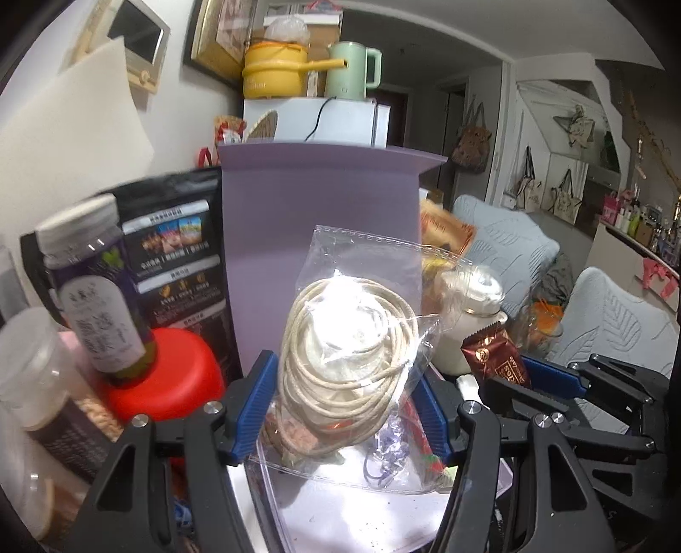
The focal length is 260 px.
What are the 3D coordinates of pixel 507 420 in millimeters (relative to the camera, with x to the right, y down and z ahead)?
(56, 44, 66)

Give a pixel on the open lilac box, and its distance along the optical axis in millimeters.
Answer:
[273, 227], 243 millimeters

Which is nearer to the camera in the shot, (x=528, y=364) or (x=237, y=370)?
(x=528, y=364)

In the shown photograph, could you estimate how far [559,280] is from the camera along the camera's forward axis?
4.738ft

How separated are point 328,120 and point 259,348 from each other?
80.2 cm

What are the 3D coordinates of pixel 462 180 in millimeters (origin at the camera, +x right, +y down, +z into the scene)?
(1130, -993, 2070)

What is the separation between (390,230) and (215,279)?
19.4 centimetres

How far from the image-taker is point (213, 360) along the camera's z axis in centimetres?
18.2

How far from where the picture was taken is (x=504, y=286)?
0.578m

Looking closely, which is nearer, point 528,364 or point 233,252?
point 528,364

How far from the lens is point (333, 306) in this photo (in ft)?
0.365

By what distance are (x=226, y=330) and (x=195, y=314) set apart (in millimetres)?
44

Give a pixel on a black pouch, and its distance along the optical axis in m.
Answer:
(179, 251), 0.204 m

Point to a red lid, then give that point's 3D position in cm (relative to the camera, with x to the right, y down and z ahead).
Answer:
[166, 383], at (-11.8, 6.5, 14.1)

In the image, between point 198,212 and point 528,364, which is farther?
point 198,212

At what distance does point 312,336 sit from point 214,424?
0.054 meters

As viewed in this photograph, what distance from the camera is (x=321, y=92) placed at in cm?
82.7

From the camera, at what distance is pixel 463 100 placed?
2070mm

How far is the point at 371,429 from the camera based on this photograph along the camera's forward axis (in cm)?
8.8

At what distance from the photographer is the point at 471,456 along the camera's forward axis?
0.051 m
